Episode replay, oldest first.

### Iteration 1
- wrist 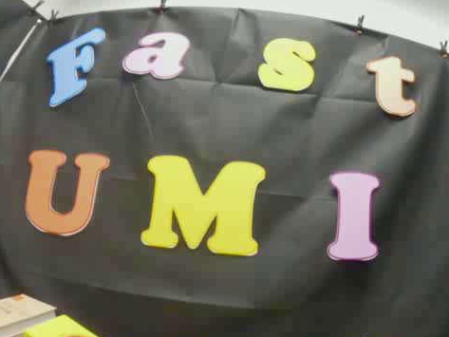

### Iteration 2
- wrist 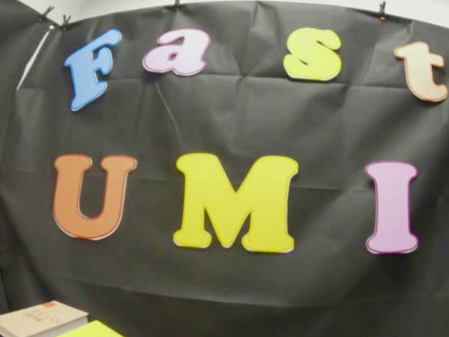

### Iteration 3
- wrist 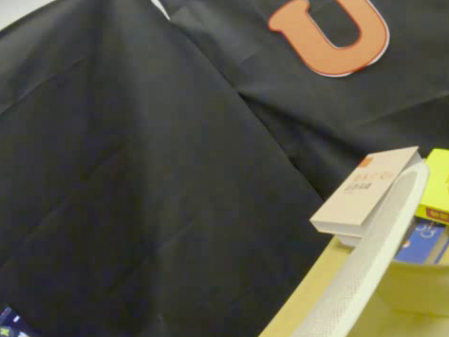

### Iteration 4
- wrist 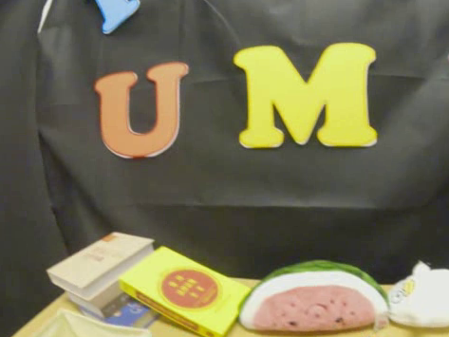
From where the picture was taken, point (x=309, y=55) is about 724 millimetres away.
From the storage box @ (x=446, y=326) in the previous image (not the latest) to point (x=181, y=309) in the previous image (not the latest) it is 785 millimetres.
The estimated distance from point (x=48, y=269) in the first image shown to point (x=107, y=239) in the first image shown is 277 millimetres.
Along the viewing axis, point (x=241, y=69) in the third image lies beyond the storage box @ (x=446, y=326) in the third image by 744 millimetres.
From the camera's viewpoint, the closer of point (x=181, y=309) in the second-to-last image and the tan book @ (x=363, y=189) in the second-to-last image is the tan book @ (x=363, y=189) in the second-to-last image.
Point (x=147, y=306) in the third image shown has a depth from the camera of 842 millimetres.
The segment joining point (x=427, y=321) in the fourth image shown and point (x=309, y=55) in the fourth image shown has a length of 750 millimetres.
